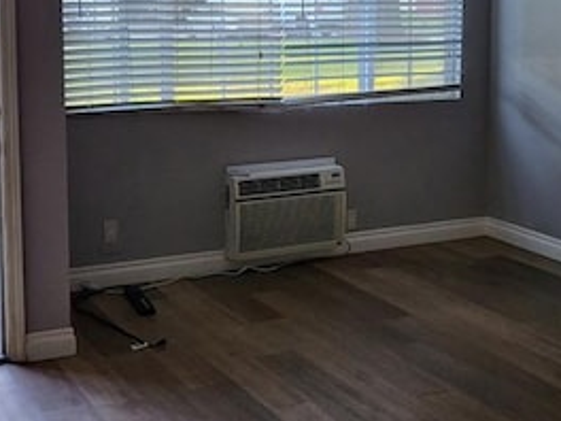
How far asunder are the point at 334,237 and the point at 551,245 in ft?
3.93

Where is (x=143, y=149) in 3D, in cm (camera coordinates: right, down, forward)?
(-67, -30, 502)

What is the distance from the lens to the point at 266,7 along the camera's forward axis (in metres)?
5.13

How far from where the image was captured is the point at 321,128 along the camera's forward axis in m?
5.45

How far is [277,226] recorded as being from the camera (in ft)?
17.3

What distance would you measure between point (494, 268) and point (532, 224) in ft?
1.60

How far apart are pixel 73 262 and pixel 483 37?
2.62 metres

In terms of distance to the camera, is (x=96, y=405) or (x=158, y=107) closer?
(x=96, y=405)

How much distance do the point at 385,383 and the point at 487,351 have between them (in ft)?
1.79

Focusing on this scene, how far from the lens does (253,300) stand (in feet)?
16.0

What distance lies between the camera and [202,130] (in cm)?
515

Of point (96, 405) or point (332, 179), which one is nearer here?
point (96, 405)

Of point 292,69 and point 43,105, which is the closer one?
point 43,105

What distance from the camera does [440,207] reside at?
5.87 meters

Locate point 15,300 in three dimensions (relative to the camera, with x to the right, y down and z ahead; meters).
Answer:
(-1.01, 0.34, 4.07)

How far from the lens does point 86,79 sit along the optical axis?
15.8 feet

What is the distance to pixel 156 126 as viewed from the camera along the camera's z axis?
5031 millimetres

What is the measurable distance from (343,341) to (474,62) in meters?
2.22

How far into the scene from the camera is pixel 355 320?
4.56m

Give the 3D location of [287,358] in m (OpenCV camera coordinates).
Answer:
(0.04, 0.59, 4.12)

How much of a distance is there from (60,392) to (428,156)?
2.69 m
